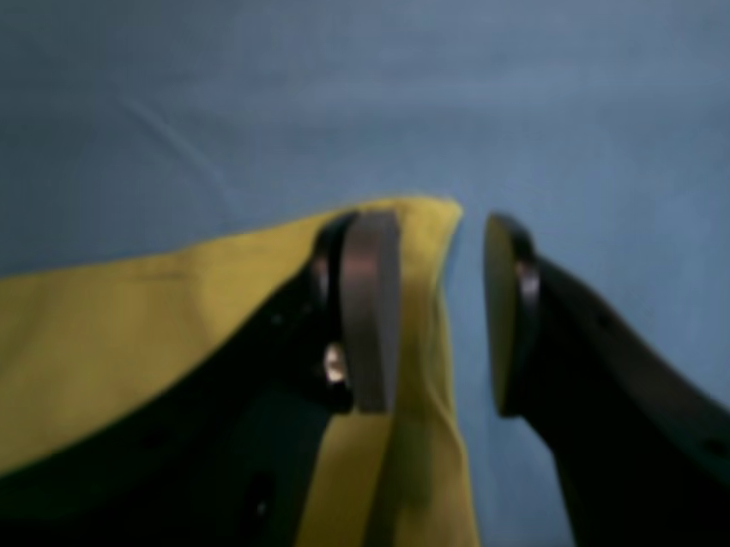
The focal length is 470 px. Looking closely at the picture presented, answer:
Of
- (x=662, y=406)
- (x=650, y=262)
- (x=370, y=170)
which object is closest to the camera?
(x=662, y=406)

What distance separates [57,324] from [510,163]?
0.711ft

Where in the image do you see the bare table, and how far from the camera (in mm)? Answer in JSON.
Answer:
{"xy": [659, 131], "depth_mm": 162}

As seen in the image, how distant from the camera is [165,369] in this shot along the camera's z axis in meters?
0.217

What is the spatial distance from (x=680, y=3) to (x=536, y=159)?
0.087 m

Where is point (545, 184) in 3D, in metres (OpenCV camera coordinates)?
(0.070, -0.034, 0.174)

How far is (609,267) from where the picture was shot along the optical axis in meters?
0.159

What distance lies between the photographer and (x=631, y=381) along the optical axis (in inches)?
2.38

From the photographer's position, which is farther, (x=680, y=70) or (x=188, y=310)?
(x=188, y=310)

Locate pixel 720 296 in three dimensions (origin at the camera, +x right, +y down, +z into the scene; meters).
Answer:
(0.121, 0.008, 0.144)

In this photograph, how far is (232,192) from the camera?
0.225 m

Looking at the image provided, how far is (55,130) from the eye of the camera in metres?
0.271

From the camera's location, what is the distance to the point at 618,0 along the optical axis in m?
0.180

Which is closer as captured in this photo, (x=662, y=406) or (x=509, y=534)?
(x=662, y=406)

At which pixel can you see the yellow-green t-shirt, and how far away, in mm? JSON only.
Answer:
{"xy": [58, 338], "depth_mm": 238}

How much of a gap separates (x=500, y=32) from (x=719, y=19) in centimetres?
8.6

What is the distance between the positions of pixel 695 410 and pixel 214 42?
0.261 metres

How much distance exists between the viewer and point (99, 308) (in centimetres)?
23.4

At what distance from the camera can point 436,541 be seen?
16.3cm
